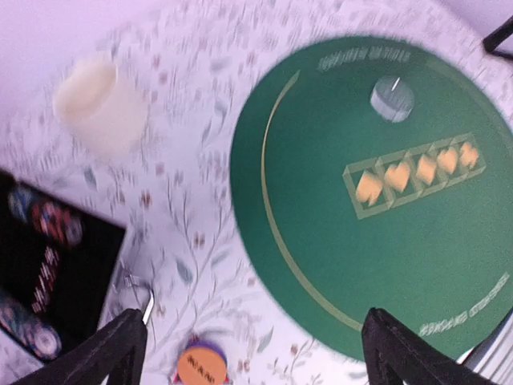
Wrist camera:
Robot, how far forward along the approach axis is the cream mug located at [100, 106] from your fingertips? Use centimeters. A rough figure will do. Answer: Something like 19 cm.
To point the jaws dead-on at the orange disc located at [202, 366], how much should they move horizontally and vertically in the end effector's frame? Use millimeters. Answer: The gripper should go 51 mm to the left and 162 mm down.
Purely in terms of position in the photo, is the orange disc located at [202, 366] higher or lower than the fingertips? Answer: The orange disc located at [202, 366] is lower in the photo.
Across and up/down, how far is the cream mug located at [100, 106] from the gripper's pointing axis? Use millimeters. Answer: The in-plane displacement from the gripper axis to the cream mug located at [100, 106] amounts to 157 mm to the left and 60 mm up.
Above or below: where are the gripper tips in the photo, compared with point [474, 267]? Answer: The gripper tips appear below point [474, 267] in the photo.
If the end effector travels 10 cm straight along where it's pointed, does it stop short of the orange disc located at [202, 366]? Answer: No.
